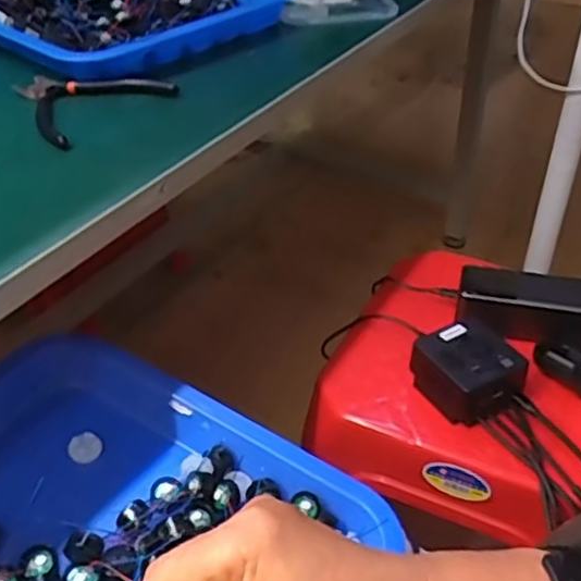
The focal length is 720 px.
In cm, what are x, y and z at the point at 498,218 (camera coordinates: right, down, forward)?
(46.4, -16.1, 158.6)

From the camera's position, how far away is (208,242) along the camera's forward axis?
1.577m

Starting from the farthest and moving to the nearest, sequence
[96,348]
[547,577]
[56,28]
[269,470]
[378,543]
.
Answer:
[56,28] > [96,348] > [269,470] > [378,543] > [547,577]

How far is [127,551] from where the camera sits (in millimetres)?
432

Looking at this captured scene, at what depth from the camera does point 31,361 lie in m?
0.524

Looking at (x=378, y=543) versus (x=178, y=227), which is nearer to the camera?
(x=378, y=543)

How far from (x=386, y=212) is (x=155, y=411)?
119.4 cm

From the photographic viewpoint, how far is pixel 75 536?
419 mm

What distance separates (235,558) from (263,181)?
1.375m

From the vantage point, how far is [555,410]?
2.157 ft

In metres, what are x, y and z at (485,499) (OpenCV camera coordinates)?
(0.167, 0.179, 0.604)

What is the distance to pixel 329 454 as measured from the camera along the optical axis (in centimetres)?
67.4

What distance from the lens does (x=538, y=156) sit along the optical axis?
1389 millimetres

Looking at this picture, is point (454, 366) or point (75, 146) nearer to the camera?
point (75, 146)

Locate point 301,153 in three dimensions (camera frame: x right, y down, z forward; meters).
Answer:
(0.026, -0.309, 1.632)

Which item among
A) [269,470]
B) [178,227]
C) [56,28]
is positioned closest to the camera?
[269,470]

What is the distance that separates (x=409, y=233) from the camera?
1636 millimetres

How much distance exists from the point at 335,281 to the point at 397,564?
52.27 inches

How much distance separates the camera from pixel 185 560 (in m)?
0.285

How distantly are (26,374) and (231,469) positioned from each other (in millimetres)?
166

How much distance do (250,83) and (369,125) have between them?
0.985 metres

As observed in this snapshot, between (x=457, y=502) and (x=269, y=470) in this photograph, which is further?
(x=457, y=502)

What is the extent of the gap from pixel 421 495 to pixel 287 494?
20.9cm
